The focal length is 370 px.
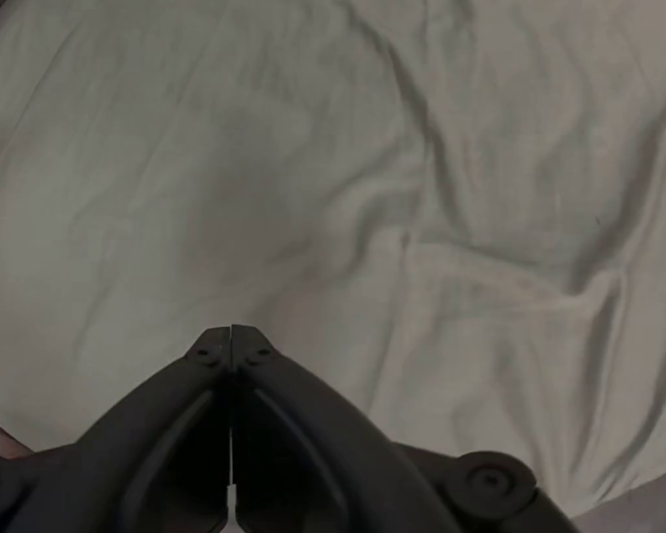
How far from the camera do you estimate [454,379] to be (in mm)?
217

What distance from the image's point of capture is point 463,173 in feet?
0.82

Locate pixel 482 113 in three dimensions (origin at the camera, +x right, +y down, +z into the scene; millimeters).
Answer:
(120, -107, 259)

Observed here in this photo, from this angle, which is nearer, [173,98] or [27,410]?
[27,410]

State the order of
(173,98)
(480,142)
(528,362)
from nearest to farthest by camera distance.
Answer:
(528,362), (480,142), (173,98)

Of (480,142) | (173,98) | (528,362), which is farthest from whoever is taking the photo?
(173,98)

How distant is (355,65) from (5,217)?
15.48 inches

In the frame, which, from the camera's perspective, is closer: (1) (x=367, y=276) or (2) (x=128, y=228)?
(1) (x=367, y=276)

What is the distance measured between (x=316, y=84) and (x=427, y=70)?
0.09 meters

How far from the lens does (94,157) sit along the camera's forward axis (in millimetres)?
293

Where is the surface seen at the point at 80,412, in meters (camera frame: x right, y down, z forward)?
(-0.178, 0.124, 0.229)

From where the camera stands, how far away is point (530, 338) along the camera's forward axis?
21.7cm

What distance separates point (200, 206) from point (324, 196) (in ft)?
0.31

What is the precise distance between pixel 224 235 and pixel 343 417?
20.4cm

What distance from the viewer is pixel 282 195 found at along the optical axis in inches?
10.21

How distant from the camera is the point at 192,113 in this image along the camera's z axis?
291 millimetres

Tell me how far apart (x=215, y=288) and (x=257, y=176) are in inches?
3.51

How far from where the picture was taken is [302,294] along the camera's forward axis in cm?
24.0

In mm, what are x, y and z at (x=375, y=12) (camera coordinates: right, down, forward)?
(55, -233, 300)

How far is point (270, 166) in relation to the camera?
267mm

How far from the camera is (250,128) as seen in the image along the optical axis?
278mm

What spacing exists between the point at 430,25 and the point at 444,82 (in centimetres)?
7.2

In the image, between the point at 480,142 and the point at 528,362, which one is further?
the point at 480,142
